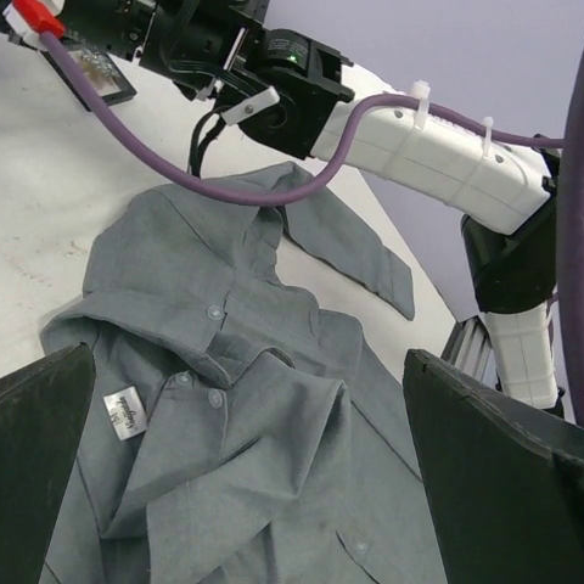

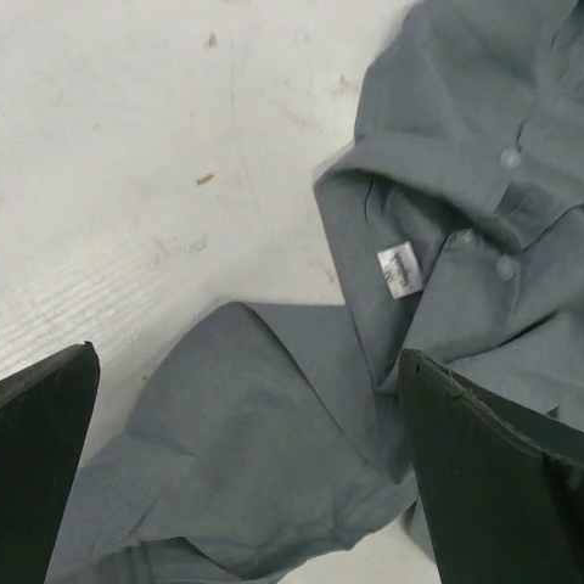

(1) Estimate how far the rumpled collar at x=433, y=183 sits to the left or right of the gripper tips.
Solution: 10.1 cm right.
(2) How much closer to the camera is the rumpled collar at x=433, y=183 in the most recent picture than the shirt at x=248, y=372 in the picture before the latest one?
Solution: 5.0 cm.
